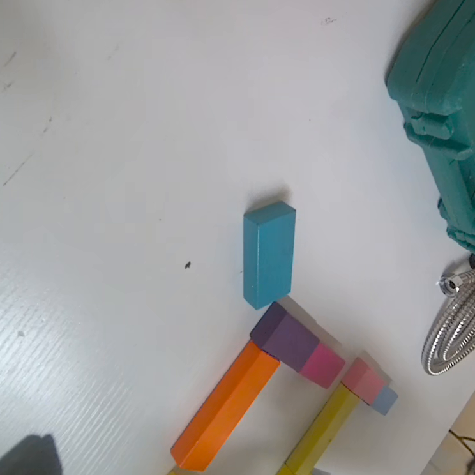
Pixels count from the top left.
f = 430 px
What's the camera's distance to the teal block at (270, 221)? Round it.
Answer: 25 cm
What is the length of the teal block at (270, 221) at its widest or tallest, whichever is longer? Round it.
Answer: 6 cm
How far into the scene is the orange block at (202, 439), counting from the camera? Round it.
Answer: 29 cm
